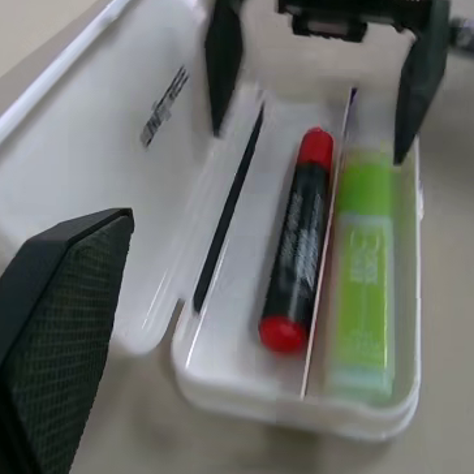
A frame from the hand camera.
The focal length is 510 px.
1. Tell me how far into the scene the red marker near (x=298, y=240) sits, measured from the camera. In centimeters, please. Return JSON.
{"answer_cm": 21.9}
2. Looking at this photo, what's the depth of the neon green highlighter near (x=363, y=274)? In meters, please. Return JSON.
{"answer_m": 0.210}
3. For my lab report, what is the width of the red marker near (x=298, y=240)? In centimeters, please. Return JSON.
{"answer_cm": 2.0}
